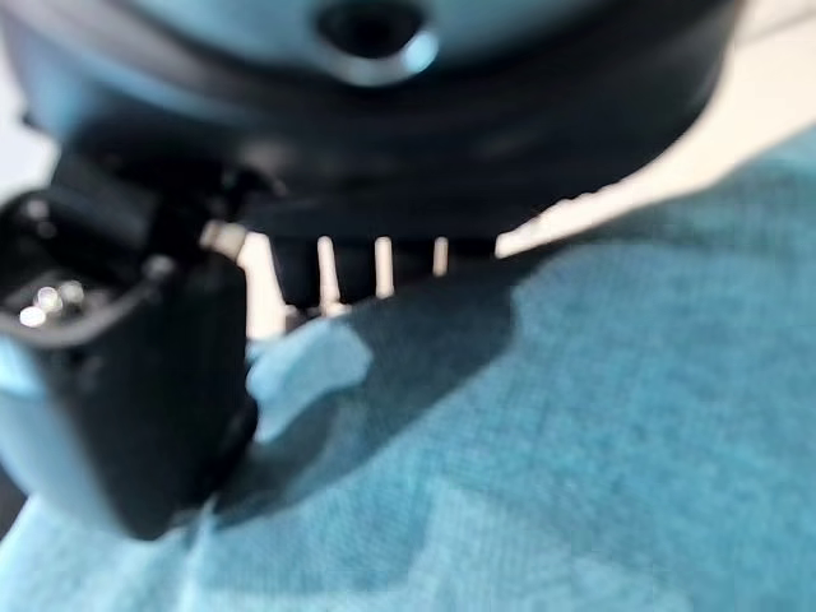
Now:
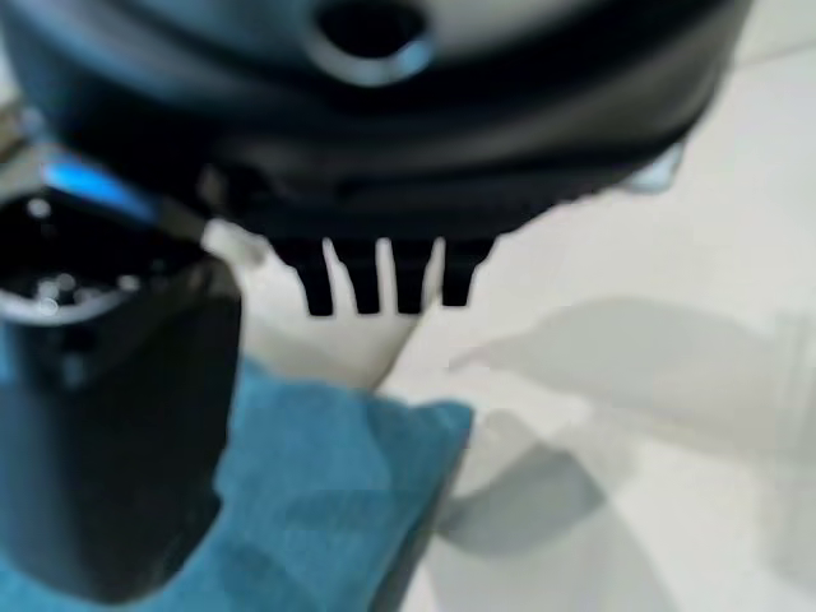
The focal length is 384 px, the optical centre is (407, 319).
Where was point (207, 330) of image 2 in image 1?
on the gripper
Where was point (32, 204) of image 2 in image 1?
on the gripper
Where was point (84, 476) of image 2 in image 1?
on the gripper
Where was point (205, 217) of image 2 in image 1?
on the gripper
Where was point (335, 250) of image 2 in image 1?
on the gripper
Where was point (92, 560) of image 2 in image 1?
on the gripper
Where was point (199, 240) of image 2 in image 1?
on the gripper
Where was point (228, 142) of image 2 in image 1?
on the gripper
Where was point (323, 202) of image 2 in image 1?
on the gripper
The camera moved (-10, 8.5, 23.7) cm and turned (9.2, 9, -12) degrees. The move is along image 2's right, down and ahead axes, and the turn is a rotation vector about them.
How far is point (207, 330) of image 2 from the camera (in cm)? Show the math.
Same point in image 1: it moves with the camera, so can't triangulate
Depth by eye: about 7.1 cm
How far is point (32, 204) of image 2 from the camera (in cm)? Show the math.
Same point in image 1: it moves with the camera, so can't triangulate
Depth by eye: about 5.5 cm
